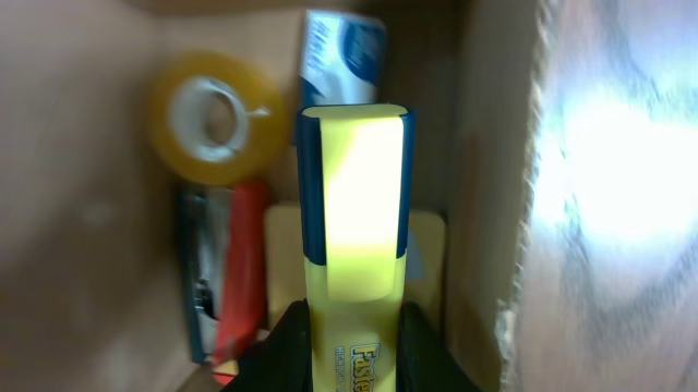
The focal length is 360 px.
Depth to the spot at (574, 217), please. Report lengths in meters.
0.153 m
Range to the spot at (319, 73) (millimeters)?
138 mm
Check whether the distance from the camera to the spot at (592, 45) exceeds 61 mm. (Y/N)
Y
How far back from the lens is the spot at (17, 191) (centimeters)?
10.6 cm
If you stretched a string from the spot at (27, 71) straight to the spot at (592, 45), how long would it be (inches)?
7.8 in
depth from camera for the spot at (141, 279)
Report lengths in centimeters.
15.4 cm
